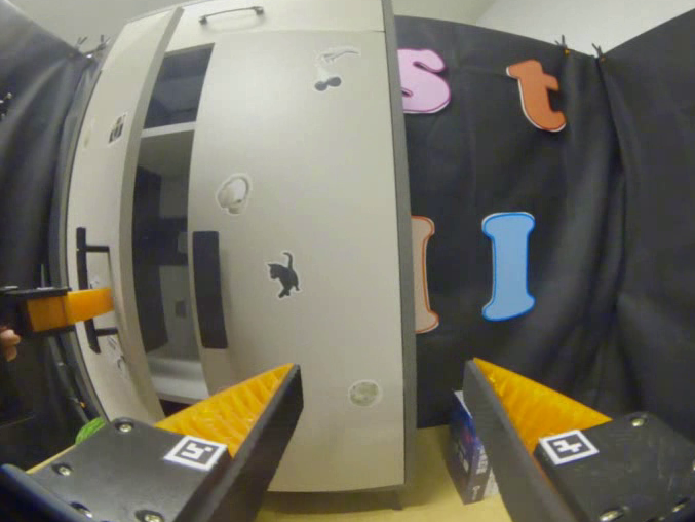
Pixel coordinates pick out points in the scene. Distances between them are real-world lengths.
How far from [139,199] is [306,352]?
1.707 ft

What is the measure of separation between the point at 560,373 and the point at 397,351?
767 millimetres

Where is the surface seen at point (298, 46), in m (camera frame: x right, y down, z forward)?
(-0.083, -0.356, 0.387)

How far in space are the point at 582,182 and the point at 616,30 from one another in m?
0.775

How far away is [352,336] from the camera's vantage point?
0.406 meters

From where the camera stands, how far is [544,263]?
76.7 cm

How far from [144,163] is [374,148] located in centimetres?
50.0

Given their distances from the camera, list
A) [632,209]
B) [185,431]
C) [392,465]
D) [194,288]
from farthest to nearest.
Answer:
[632,209]
[392,465]
[194,288]
[185,431]

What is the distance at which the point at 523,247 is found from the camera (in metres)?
0.761

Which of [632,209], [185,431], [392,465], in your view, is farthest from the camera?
[632,209]

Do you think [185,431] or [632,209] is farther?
[632,209]

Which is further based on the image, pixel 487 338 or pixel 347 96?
pixel 487 338

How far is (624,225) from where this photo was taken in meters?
0.695

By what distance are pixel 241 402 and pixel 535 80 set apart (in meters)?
1.052

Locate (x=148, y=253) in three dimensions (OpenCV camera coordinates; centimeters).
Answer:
(-45.1, -0.8, 64.4)

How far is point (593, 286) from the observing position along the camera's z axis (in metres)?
0.748

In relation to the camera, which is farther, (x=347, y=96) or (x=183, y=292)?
(x=183, y=292)

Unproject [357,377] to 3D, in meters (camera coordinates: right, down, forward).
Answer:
(0.011, 0.176, 0.411)

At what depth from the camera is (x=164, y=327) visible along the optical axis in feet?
2.295

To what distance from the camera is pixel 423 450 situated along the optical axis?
0.754m

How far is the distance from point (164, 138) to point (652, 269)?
45.84 inches

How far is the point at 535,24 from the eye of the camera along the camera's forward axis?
1010 mm

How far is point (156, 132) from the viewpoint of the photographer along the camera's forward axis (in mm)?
421
